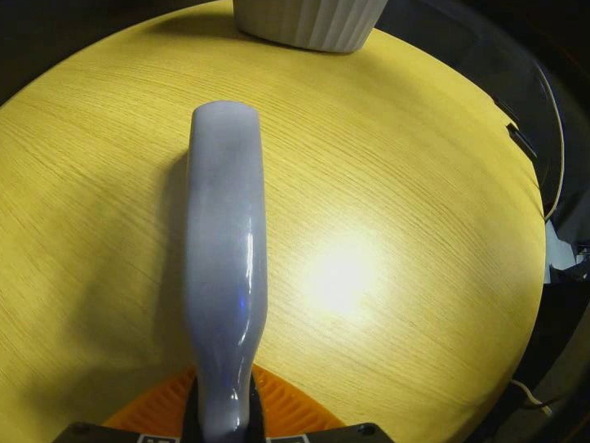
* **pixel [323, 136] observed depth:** 19.4 cm
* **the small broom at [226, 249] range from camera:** 9.0 cm
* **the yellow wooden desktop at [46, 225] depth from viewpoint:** 11.2 cm
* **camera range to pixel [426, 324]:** 16.7 cm
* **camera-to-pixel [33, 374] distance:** 7.4 cm
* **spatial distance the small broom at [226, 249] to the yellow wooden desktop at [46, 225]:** 13.5 cm
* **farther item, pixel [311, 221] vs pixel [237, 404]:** pixel [311, 221]
